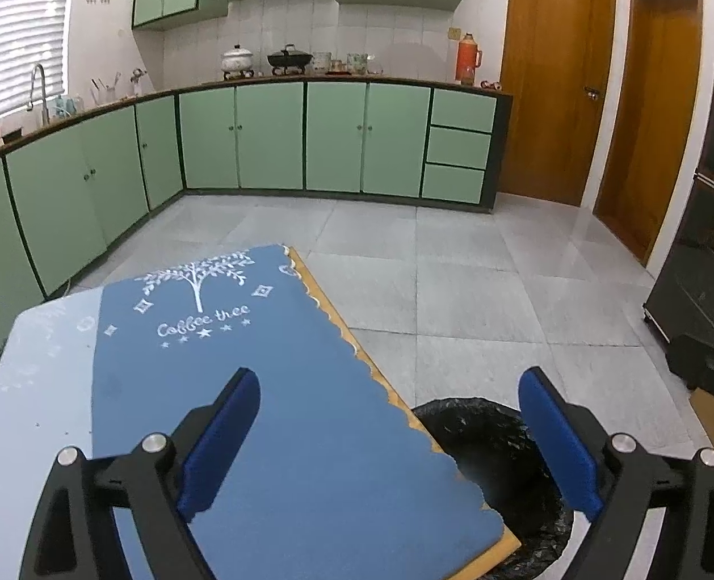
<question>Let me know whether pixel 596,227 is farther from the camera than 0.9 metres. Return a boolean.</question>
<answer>true</answer>
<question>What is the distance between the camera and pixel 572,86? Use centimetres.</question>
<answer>That's 190.3 centimetres.</answer>
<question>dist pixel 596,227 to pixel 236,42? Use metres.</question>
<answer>I get 3.064 metres.</answer>
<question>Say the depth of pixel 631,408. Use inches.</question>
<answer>The depth is 33.1 inches.</answer>
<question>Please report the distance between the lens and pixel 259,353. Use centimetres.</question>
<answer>Somewhere near 39.2 centimetres.</answer>
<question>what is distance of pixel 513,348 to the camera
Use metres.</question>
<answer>The camera is 1.110 metres from pixel 513,348.</answer>
